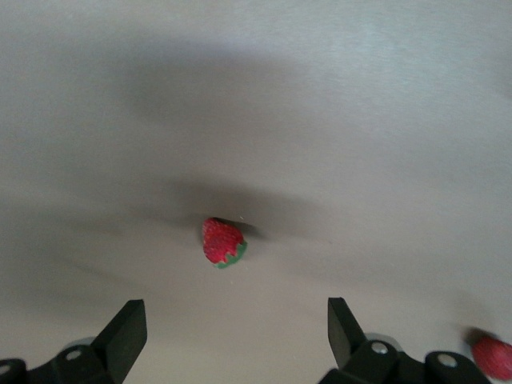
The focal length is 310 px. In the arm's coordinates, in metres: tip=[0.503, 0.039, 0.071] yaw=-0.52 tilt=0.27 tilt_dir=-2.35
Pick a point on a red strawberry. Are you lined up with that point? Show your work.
Red strawberry: at (491, 352)
Going straight down, the gripper lands at: (247, 247)
Error right in the picture ≈ 0.194 m
Error up in the picture ≈ -0.093 m
Picture right, in the arm's axes = (cos(yaw), sin(yaw)) = (cos(-0.52), sin(-0.52)) = (0.868, -0.497)
Picture up, in the arm's axes = (-sin(yaw), cos(yaw)) = (0.497, 0.868)
Move = error right · picture right + error up · picture up = 0.194 · (0.868, -0.497) + (-0.093) · (0.497, 0.868) = (0.122, -0.177) m
New position = tip + move = (0.503, 0.039) + (0.122, -0.177) = (0.625, -0.138) m
Distance to move = √(0.122² + (-0.177)²) = 0.215 m
Lined up (within 0.02 m)? 0.215 ≥ 0.02, so no
